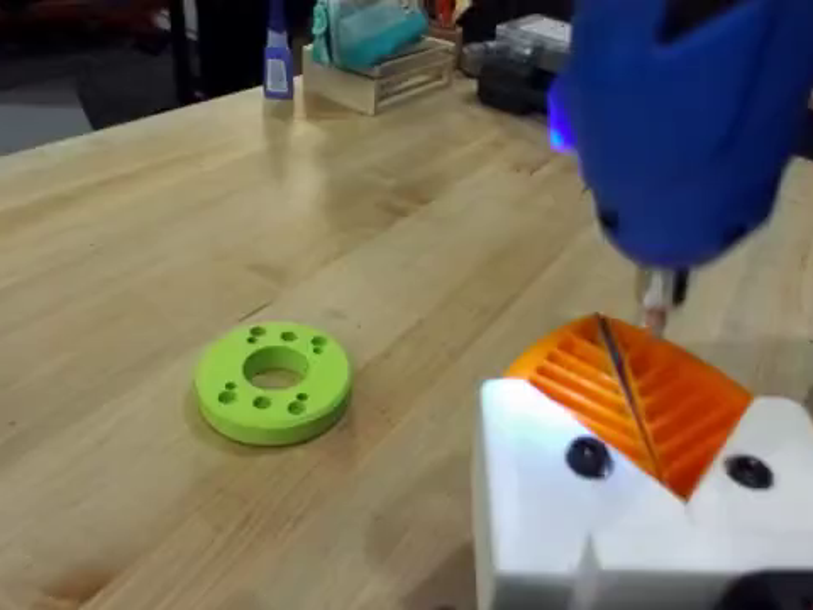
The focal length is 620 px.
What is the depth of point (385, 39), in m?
0.745
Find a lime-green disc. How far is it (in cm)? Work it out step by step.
Position in the image: (265, 415)
Endpoints: (195, 383), (349, 383)
Size in pixels = 349 - 195 = 154 px
Actual size ≈ 8.5 cm
Depth = focal length · actual size / size in pixels = 620 · 8.5 / 154 = 34.2 cm
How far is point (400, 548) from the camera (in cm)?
30.6
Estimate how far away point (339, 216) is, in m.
0.553
